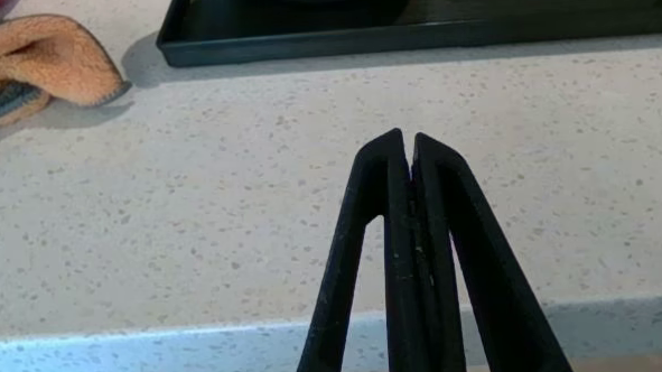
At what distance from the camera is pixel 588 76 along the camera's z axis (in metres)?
0.388

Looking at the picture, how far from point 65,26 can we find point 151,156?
0.085m

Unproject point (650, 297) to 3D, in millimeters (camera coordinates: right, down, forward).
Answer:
(124, 44, 281)

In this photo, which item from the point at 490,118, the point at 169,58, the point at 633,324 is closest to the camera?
the point at 633,324

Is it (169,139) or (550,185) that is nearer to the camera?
(550,185)

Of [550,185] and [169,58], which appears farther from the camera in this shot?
[169,58]

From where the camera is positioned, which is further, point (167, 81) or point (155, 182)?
point (167, 81)

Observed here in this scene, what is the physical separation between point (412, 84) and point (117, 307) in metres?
0.194

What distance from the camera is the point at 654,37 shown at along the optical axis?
0.409 m

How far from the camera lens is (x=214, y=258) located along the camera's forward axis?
32.2cm

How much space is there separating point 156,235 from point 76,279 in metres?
0.039

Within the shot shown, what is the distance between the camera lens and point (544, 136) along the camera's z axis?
14.02 inches

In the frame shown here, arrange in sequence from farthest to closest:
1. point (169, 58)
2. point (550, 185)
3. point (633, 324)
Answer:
point (169, 58)
point (550, 185)
point (633, 324)

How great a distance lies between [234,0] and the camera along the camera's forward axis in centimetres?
47.8

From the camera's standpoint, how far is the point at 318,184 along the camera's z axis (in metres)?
0.351

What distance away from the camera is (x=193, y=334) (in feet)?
0.978

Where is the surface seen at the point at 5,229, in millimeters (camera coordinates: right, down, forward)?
(-155, 21, 351)

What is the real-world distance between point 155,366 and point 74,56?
0.177 m

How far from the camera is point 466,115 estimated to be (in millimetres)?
375

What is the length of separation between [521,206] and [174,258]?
0.510 ft

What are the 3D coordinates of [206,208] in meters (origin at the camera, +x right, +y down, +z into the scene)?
(-0.058, 0.011, 0.346)

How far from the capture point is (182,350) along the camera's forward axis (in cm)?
30.4

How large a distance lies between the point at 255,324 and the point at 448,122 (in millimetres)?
148
